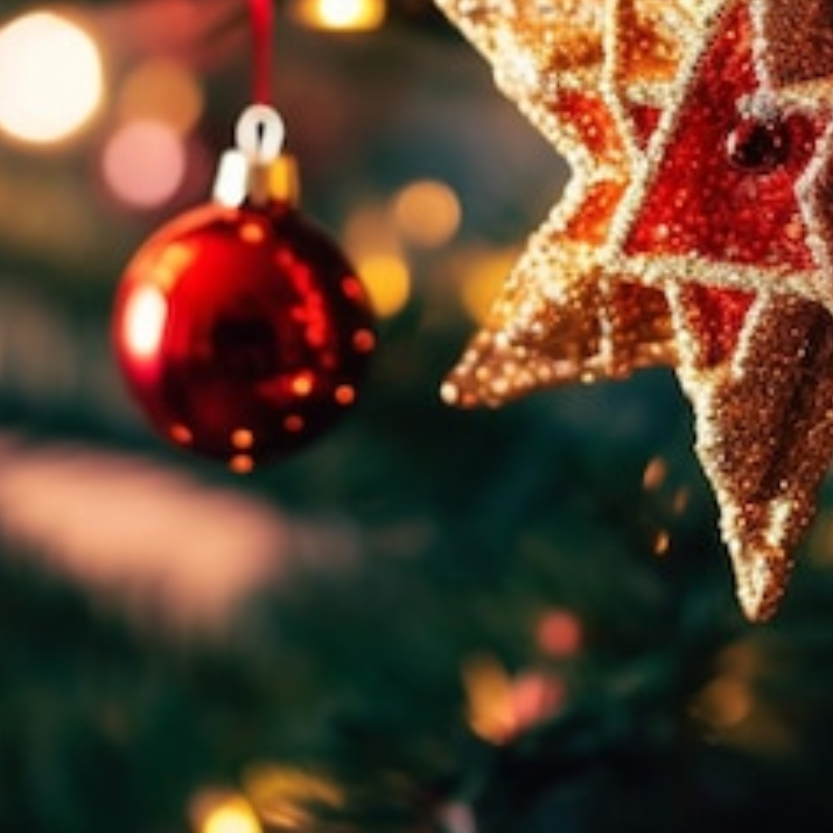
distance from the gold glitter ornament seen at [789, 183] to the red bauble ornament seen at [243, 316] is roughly 91 mm
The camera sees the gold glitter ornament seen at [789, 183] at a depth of 443 mm.
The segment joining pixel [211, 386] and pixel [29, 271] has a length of 224 mm.
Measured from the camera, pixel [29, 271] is 709 mm away.
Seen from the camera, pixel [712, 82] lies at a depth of 442 mm.
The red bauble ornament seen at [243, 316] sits 491 mm from the camera.
